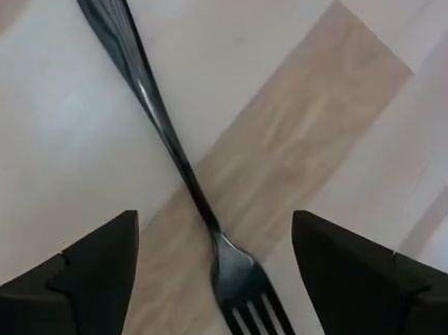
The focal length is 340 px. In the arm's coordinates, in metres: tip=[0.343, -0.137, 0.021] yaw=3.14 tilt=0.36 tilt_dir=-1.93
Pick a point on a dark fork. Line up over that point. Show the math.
Dark fork: pixel (242, 288)
Going straight down, the gripper lands at: (203, 215)
Gap right in the image ≈ 0.016 m
Gap up in the image ≈ -0.030 m
Image right, in the arm's axes = (cos(yaw), sin(yaw)) = (cos(3.14), sin(3.14)) = (-1.000, 0.002)
Image up, in the arm's axes = (-sin(yaw), cos(yaw)) = (-0.002, -1.000)
Move = gap right × image right + gap up × image up = 0.016 × (-1.000, 0.002) + (-0.030) × (-0.002, -1.000) = (-0.016, 0.030) m
New position = tip + move = (0.343, -0.137) + (-0.016, 0.030) = (0.327, -0.107) m
Distance to move = √((-0.016)² + 0.030²) = 0.034 m
Lined up to begin with (within 0.02 m)? 0.034 ≥ 0.02, so no
